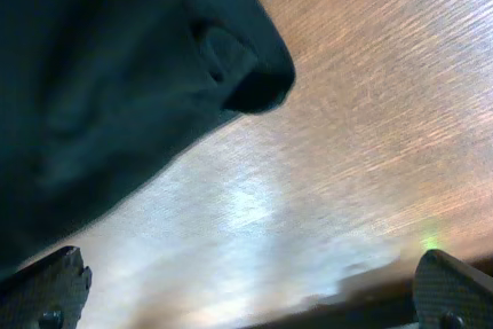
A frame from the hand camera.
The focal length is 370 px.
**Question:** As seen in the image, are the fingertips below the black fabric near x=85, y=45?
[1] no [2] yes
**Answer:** 2

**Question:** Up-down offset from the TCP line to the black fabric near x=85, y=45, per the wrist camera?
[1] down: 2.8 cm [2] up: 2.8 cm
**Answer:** 2

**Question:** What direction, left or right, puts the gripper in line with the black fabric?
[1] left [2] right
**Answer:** 1

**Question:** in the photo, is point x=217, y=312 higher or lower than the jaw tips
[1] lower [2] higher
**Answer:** 1

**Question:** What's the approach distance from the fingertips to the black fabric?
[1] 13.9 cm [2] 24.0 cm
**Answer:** 1

